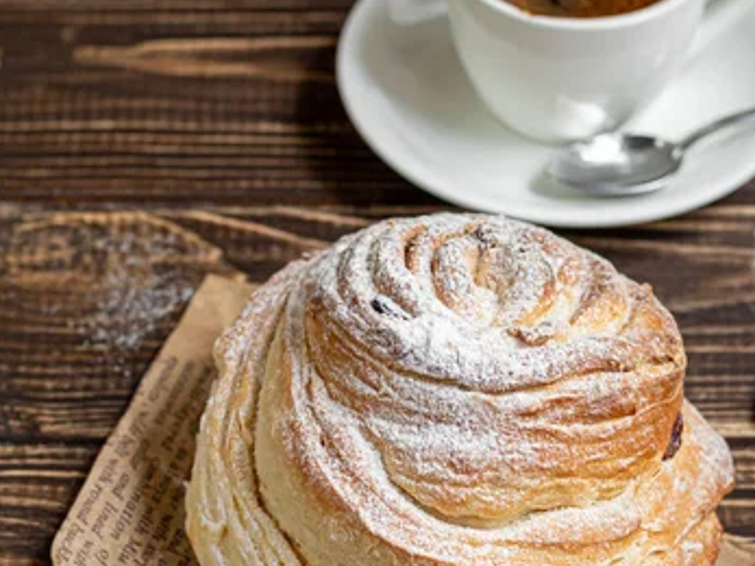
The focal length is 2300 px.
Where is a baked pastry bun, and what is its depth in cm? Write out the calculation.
Location: (458, 460)
Opposite edges: (201, 425), (723, 495)
Apparent size = √((723 - 201)² + (495 - 425)²) = 527 px
Physical size ≈ 11.0 cm
Distance = focal length · physical size / apparent size = 2300 · 11.0 / 527 = 48.0 cm
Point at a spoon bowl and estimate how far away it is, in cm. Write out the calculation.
Location: (616, 164)
Opposite edges: (549, 168), (679, 160)
Apparent size = √((679 - 549)² + (168 - 160)²) = 130 px
Physical size ≈ 3.3 cm
Distance = focal length · physical size / apparent size = 2300 · 3.3 / 130 = 58.4 cm
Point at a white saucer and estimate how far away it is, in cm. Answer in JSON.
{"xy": [510, 164], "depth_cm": 58.4}
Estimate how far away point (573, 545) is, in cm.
47.3
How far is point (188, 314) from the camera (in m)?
0.562
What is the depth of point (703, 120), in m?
0.591
